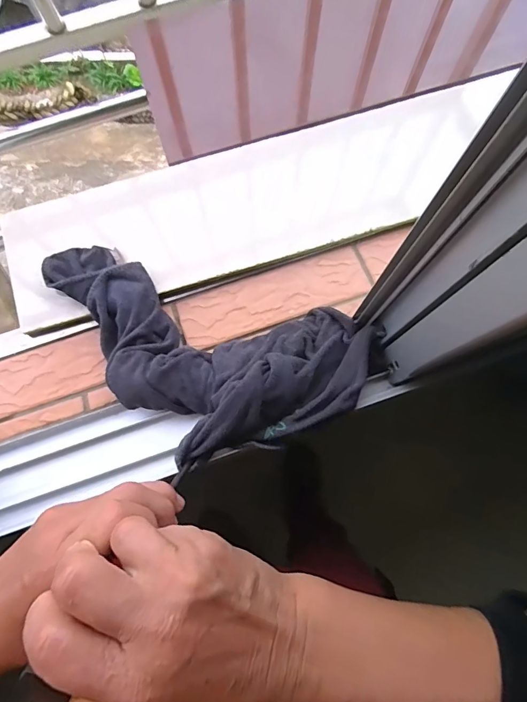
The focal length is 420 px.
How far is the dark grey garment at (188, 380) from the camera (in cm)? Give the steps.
Endpoints: (42, 276), (370, 362)
Physical size: about 30.8 cm
Size in pixels = sqrt((370 - 42)^2 + (362 - 276)^2) = 339 px
Distance from the camera = focal length * physical size / size in pixels = 420 * 30.8 / 339 = 38.2 cm
